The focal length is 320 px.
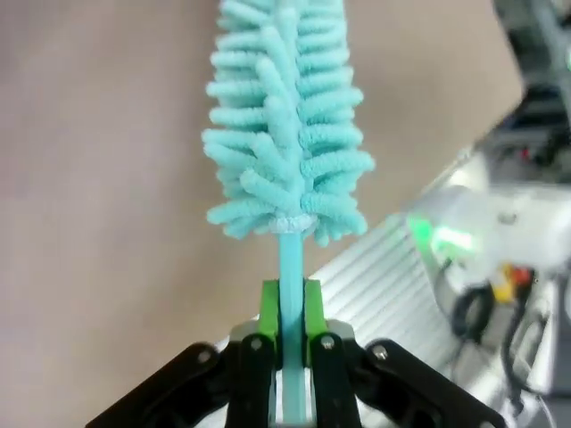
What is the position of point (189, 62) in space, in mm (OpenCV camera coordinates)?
(-86, -140, 258)

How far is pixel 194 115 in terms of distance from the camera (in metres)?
0.268

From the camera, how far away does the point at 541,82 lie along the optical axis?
1075 mm

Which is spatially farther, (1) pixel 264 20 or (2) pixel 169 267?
(2) pixel 169 267

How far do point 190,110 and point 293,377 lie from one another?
9.16 inches

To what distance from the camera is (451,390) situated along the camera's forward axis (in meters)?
0.077

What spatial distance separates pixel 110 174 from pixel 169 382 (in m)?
0.217

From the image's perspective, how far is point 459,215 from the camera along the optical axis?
0.502 m

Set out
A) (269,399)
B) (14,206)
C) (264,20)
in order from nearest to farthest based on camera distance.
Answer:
(269,399), (264,20), (14,206)

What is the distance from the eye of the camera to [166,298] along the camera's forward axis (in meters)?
0.277

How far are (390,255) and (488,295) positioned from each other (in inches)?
12.60

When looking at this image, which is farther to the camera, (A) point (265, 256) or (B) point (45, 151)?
(A) point (265, 256)

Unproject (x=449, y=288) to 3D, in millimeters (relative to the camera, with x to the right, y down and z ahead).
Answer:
(334, 142, 593)

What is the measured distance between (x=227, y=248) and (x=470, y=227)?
0.408 m

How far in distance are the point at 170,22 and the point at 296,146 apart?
227 mm

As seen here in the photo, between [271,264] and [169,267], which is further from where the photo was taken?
[271,264]

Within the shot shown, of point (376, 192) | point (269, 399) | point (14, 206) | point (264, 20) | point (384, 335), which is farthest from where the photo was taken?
point (384, 335)

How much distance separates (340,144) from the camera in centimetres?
12.1

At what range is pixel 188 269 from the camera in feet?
0.926

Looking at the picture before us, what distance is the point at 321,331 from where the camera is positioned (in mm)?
112

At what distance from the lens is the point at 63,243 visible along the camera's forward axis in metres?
0.237

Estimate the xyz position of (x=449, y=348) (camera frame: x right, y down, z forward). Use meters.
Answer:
(0.381, 0.301, 0.646)

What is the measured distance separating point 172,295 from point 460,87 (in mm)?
448
